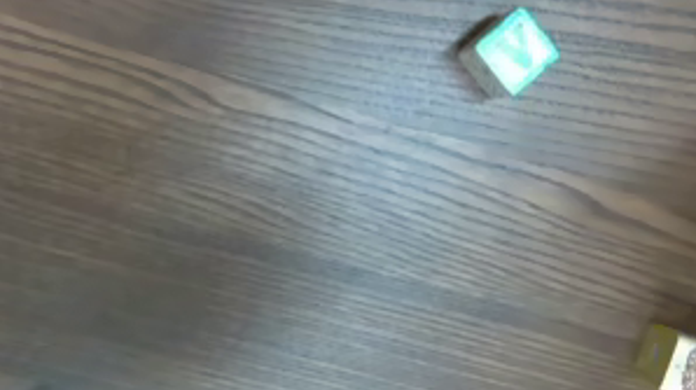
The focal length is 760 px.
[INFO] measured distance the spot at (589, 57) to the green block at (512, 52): 6 cm
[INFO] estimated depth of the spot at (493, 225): 38 cm
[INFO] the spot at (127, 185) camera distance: 36 cm
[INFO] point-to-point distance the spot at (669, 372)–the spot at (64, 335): 29 cm
